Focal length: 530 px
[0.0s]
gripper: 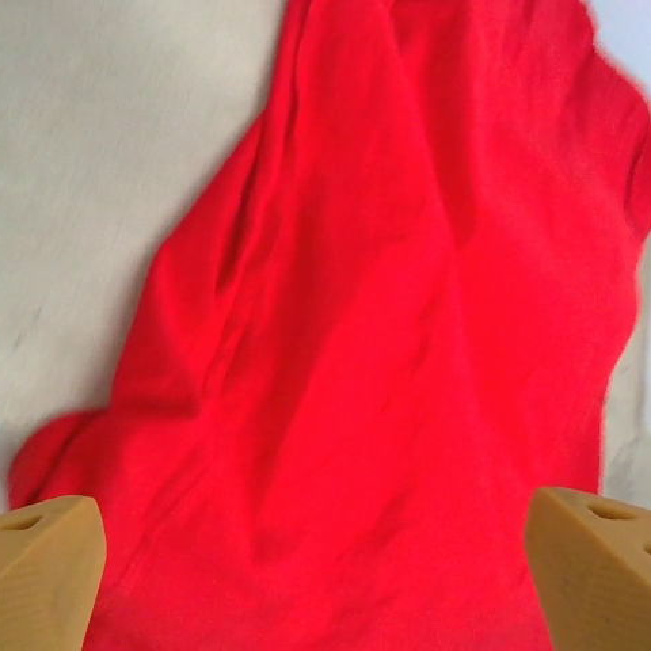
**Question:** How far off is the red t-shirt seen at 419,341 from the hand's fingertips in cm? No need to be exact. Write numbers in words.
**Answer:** twenty centimetres

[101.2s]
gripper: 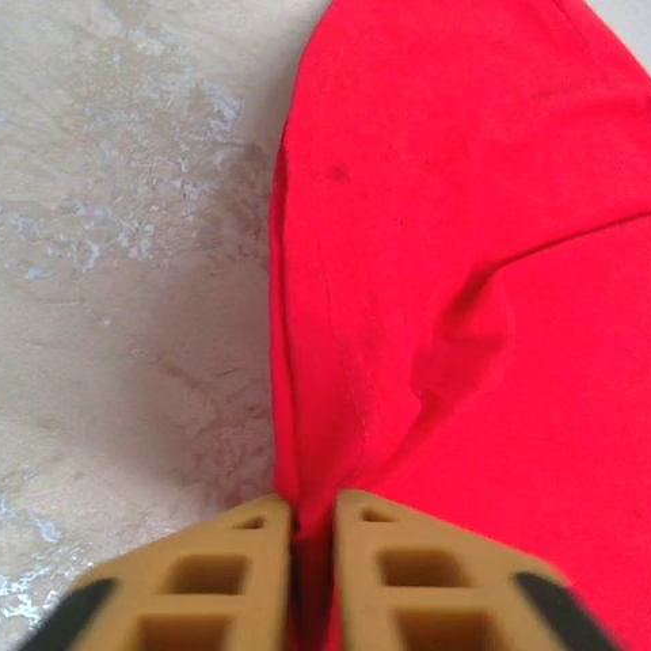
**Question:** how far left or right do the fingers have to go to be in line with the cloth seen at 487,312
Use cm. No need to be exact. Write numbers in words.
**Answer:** nine centimetres to the right

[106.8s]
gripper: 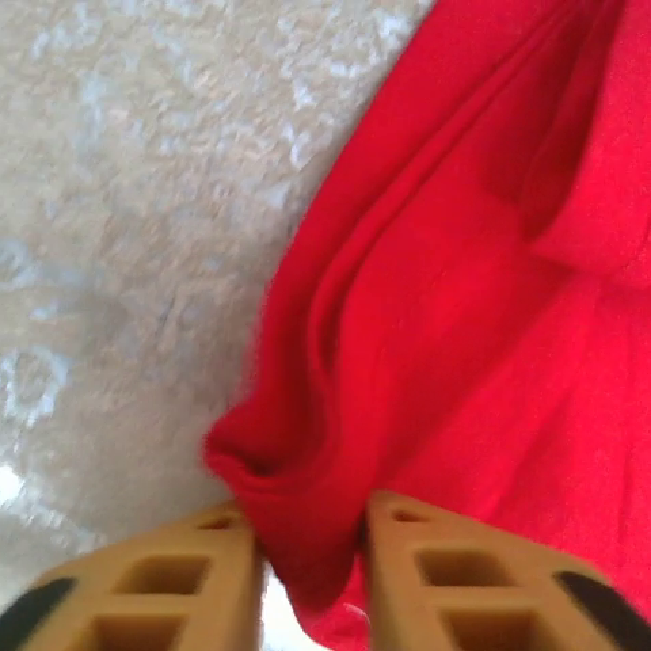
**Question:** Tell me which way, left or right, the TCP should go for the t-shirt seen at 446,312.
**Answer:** right

